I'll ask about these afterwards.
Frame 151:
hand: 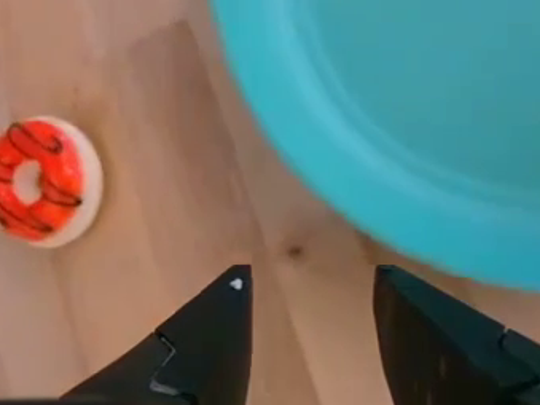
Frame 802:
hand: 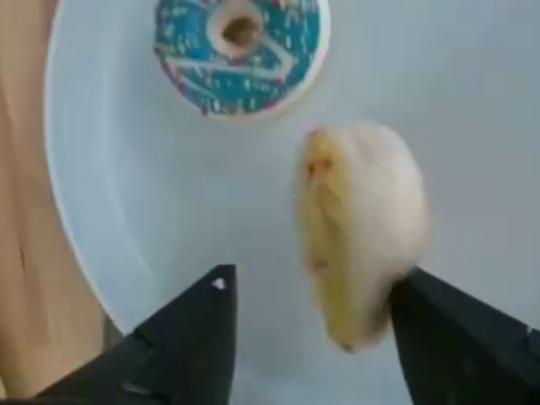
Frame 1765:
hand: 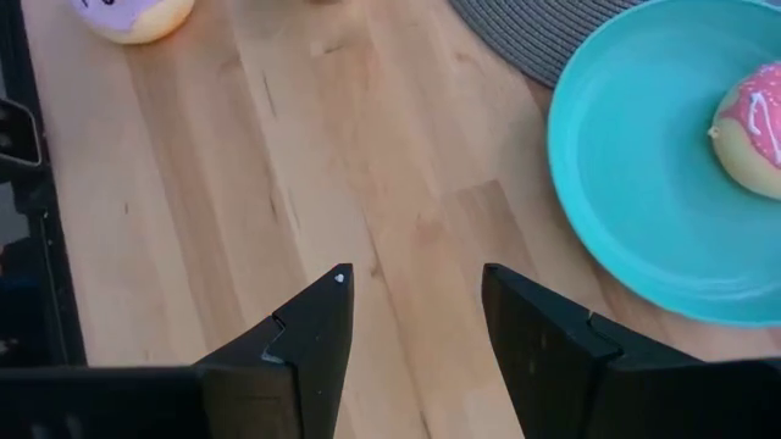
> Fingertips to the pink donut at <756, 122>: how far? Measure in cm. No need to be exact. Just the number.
23
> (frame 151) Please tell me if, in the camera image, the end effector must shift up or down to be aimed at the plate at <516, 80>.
up
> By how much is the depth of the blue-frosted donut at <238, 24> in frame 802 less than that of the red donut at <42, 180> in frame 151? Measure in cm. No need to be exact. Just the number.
6
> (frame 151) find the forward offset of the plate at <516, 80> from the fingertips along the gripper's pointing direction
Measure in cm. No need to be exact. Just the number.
6
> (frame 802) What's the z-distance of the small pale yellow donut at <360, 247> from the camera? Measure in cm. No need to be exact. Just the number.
10
